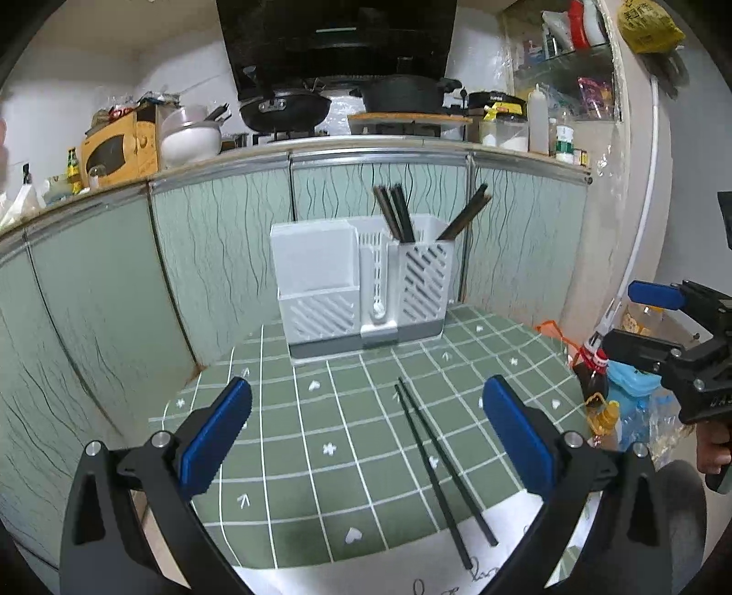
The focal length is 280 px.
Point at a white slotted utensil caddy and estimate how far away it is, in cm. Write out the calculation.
Location: (354, 288)
Edges: (278, 292), (450, 275)
Apparent size = sqrt((450 - 278)**2 + (292 - 275)**2) = 173 px
Physical size ~ 23.7 cm
Distance = focal length * physical size / apparent size = 280 * 23.7 / 173 = 38.4 cm
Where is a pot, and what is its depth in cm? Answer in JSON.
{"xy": [405, 94], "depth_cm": 70.8}
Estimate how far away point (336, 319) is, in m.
0.370
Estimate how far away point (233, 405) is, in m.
0.091
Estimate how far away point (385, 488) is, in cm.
22.8
